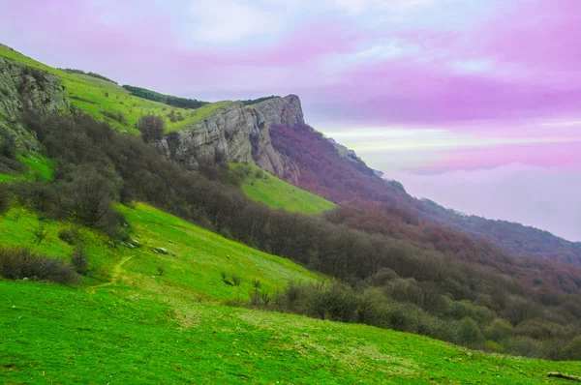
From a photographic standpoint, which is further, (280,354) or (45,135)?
(45,135)

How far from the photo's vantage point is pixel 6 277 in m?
20.3

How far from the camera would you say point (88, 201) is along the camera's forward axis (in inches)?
1487

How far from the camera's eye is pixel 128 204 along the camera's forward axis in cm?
5788

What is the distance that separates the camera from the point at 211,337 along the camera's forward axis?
18.0 m

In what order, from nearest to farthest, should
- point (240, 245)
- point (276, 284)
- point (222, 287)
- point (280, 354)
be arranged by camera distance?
point (280, 354) < point (222, 287) < point (276, 284) < point (240, 245)

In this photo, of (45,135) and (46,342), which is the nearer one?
(46,342)

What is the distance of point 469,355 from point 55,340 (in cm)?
2512

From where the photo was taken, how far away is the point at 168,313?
20672mm

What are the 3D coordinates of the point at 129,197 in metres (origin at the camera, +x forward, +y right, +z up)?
(59.88, -29.79, -0.98)

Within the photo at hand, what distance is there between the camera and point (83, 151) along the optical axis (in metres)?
68.4

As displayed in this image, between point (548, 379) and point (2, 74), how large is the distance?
323 feet

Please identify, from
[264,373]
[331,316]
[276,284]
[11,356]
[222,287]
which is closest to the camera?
[11,356]

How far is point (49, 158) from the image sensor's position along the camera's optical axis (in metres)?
58.0

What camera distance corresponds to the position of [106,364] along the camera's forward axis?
11.7 meters

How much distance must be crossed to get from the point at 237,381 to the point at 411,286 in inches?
2561

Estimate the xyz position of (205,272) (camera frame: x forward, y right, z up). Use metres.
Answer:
(41.91, -10.96, -10.33)

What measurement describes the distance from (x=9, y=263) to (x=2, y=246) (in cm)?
201

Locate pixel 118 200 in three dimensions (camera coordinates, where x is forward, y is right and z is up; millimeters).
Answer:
(55094, -29224, -1399)

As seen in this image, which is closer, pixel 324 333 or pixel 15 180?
pixel 324 333

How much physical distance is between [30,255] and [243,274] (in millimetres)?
32333

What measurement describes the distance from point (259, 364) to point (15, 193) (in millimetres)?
33577

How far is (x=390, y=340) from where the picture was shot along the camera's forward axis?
2386 cm
